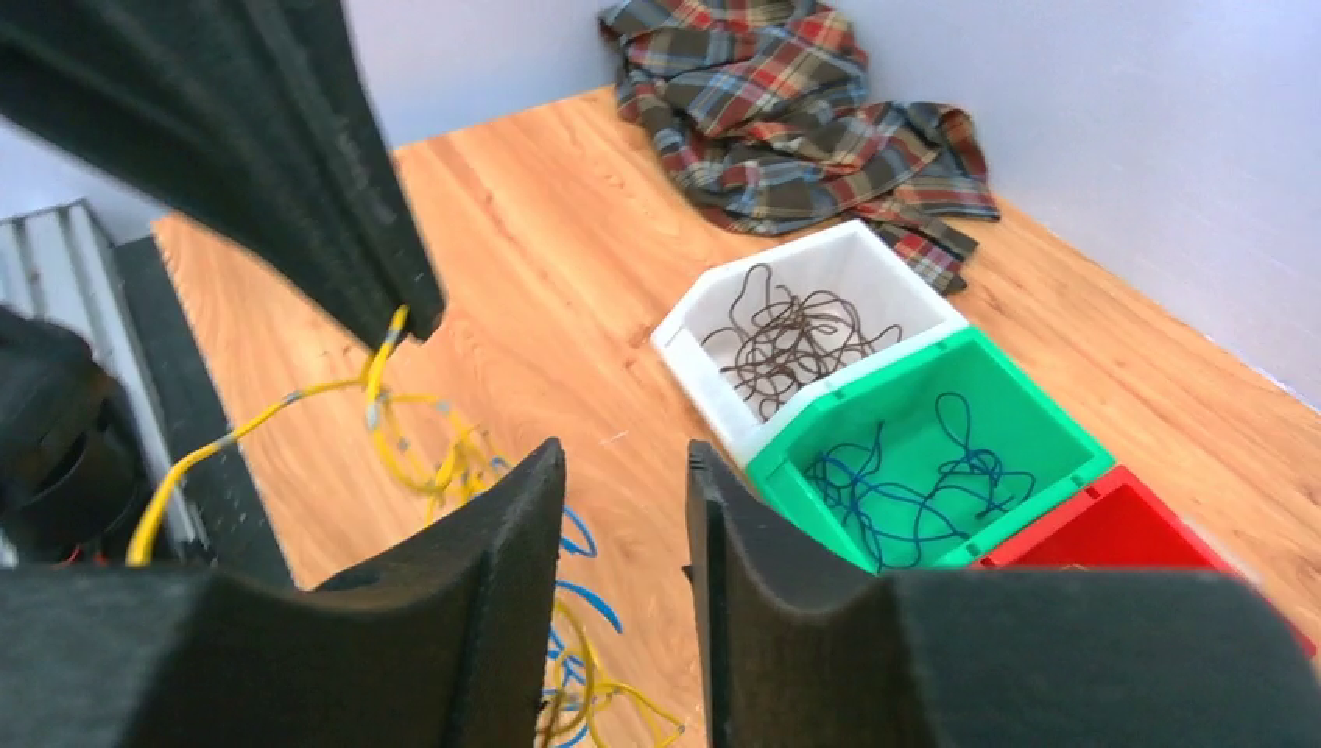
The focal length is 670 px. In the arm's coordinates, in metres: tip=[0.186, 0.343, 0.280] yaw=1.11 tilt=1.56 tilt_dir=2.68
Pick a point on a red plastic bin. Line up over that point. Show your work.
Red plastic bin: pixel (1113, 529)
Where the gripper would land: (595, 727)
Offset right in the picture: about 0.303 m
Offset up in the picture: about 0.102 m
Picture right, in the arm's axes = (cos(yaw), sin(yaw)) = (cos(1.11), sin(1.11)) = (0.445, 0.896)
Picture up, in the arm's axes = (-sin(yaw), cos(yaw)) = (-0.896, 0.445)
Move = offset right * picture right + offset up * picture up = 0.303 * (0.445, 0.896) + 0.102 * (-0.896, 0.445) = (0.043, 0.317) m
New position = tip + move = (0.186, 0.343) + (0.043, 0.317) = (0.229, 0.660) m
Length of the move = sqrt(0.043^2 + 0.317^2) = 0.320 m
Lined up before moving (within 0.02 m)? 0.320 >= 0.02, so no
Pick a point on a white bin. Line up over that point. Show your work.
White bin: pixel (841, 261)
Where the gripper would land: (595, 727)
Offset right in the picture: about 0.169 m
Offset up in the picture: about 0.313 m
Picture right, in the arm's axes = (cos(yaw), sin(yaw)) = (cos(1.11), sin(1.11)) = (0.445, 0.896)
Picture up, in the arm's axes = (-sin(yaw), cos(yaw)) = (-0.896, 0.445)
Move = offset right * picture right + offset up * picture up = 0.169 * (0.445, 0.896) + 0.313 * (-0.896, 0.445) = (-0.205, 0.291) m
New position = tip + move = (0.186, 0.343) + (-0.205, 0.291) = (-0.019, 0.634) m
Length of the move = sqrt((-0.205)^2 + 0.291^2) = 0.356 m
Lined up before moving (within 0.02 m)? 0.356 >= 0.02, so no
